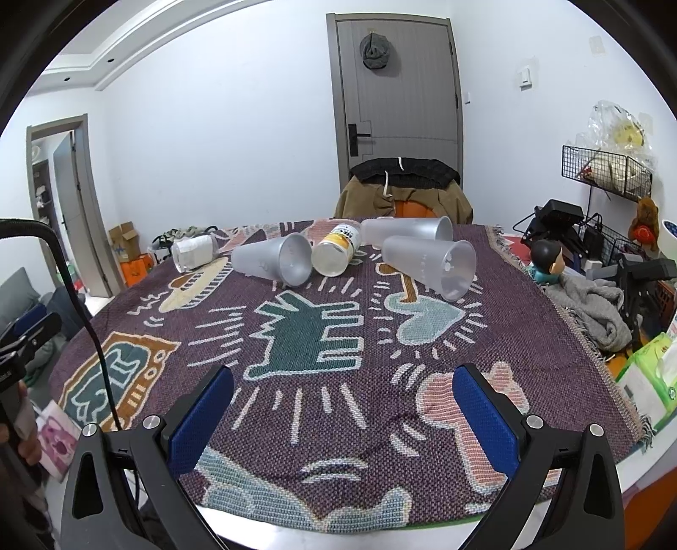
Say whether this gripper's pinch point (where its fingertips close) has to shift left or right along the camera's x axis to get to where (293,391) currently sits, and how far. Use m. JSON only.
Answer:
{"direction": "left", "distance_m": 0.050}

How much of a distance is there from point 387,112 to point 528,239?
1.472m

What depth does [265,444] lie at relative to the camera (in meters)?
0.188

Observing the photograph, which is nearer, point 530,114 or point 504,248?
point 504,248

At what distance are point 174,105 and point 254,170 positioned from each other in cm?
99.8

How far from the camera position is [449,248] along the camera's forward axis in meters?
0.314

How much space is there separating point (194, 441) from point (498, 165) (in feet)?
4.974

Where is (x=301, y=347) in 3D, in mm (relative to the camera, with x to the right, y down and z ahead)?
(-47, 66, 295)

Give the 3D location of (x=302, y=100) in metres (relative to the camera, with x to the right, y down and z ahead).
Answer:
(-0.272, -1.302, 1.419)

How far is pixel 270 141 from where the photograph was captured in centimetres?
158.1

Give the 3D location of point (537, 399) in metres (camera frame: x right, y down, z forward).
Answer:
(0.193, 0.108, 0.189)

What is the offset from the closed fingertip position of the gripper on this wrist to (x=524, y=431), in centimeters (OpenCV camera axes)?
(5.4, 0.6, -7.3)

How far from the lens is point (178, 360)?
0.906ft

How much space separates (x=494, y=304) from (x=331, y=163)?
1.631 meters

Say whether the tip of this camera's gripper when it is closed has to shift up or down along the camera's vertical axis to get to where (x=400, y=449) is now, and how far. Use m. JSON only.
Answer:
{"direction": "down", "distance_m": 0.091}

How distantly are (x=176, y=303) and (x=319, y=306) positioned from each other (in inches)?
10.65

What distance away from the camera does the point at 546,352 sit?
233 mm

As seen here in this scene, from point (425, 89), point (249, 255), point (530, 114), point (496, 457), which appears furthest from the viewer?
point (425, 89)

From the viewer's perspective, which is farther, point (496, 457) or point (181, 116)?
point (181, 116)

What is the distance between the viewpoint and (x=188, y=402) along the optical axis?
0.238 feet

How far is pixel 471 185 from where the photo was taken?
1.487 meters

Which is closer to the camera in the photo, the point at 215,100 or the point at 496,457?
the point at 496,457

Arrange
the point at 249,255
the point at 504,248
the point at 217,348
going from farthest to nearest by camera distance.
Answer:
the point at 504,248 > the point at 249,255 > the point at 217,348

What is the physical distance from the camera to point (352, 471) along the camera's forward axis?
0.542 feet

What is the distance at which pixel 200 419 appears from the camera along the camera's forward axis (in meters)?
0.073

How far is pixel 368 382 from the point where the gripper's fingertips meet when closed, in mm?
123

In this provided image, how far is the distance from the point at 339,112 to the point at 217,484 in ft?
6.172
